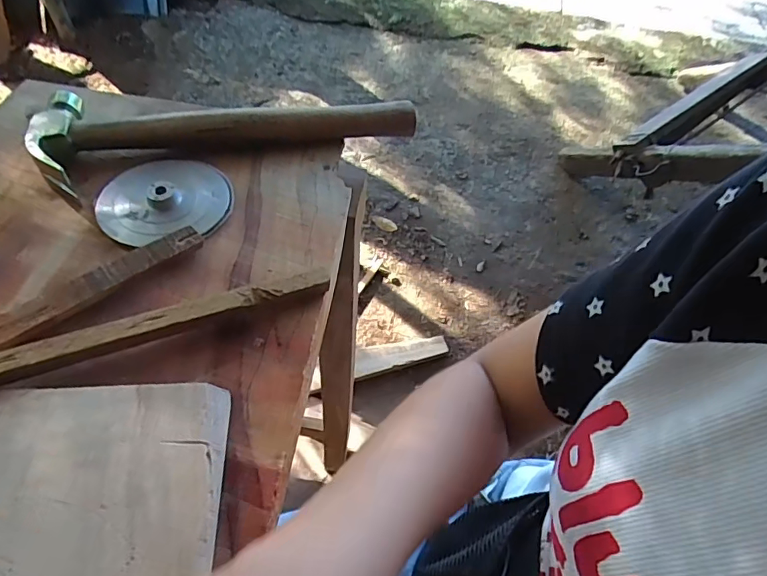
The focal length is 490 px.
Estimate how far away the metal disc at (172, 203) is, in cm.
37.7
